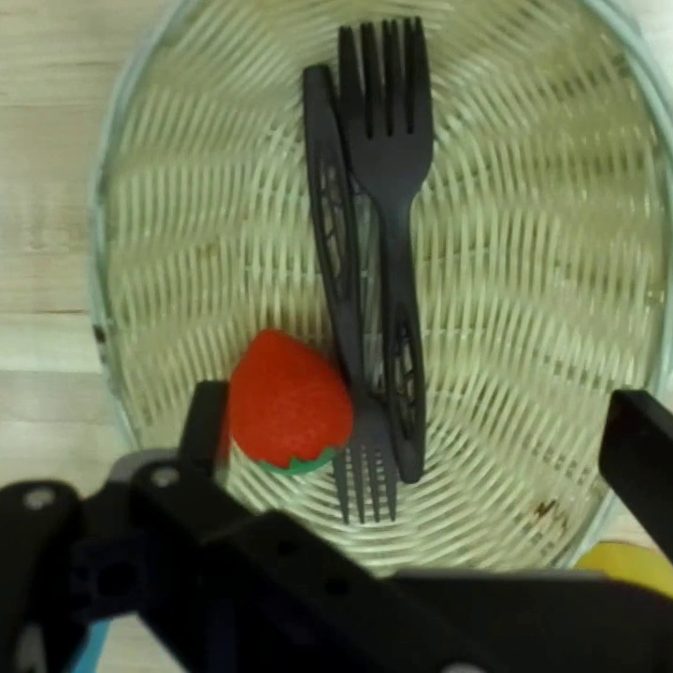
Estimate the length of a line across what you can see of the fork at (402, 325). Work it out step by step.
Physical size ≈ 15.2 cm
Opposite edges: (381, 49), (414, 482)
Size in pixels = √((414 − 381)² + (482 − 49)²) = 434 px
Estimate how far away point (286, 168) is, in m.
0.227
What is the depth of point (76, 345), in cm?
27.2
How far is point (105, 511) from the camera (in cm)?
11.2
